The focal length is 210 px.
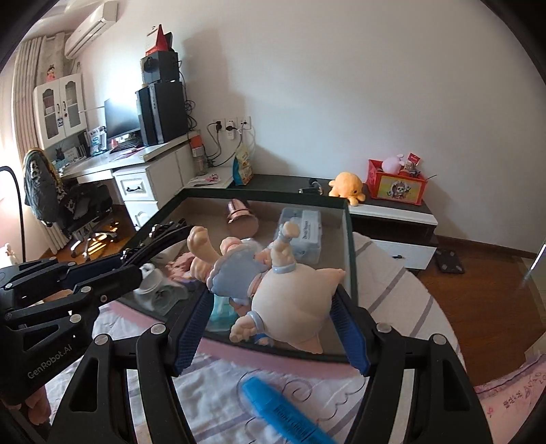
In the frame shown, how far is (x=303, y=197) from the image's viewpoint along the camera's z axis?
31.5 centimetres

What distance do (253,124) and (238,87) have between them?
10.43 inches

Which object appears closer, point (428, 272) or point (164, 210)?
point (164, 210)

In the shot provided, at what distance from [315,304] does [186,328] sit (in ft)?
0.183

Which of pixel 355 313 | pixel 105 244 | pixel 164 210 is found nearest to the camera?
pixel 355 313

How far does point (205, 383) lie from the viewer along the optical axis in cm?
15.3

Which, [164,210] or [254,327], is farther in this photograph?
[164,210]

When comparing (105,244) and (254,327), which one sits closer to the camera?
(254,327)

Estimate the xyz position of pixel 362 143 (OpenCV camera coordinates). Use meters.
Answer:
(0.554, -0.537, 1.080)

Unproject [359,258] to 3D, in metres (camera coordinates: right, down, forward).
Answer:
(0.125, 0.033, 0.272)

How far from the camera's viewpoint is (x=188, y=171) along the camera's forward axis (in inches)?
47.77

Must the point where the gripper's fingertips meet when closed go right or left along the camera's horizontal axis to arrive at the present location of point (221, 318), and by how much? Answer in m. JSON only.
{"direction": "left", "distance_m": 0.041}

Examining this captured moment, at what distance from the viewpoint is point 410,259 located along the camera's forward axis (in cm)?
100.4

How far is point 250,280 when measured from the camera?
0.108 meters

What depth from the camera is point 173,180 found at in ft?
3.597

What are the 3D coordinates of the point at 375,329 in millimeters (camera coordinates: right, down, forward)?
(43, 38, 70)

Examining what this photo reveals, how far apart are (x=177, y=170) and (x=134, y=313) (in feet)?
3.687

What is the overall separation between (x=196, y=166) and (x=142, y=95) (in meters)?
0.603

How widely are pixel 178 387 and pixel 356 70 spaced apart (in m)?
1.379

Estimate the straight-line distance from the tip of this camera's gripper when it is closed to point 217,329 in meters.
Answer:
0.072

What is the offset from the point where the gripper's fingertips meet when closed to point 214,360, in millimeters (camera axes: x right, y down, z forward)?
(-54, 86, 44)

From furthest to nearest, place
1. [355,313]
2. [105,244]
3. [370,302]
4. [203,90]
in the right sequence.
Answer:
[105,244] > [203,90] > [370,302] > [355,313]

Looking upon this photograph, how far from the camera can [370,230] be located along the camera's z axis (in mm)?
1000

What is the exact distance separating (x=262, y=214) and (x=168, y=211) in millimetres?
156

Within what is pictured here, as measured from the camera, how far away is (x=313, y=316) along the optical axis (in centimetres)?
8.5

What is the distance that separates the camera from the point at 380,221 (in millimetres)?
998

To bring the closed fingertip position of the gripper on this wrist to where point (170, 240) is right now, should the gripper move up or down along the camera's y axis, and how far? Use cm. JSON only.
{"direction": "up", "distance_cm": 3.1}
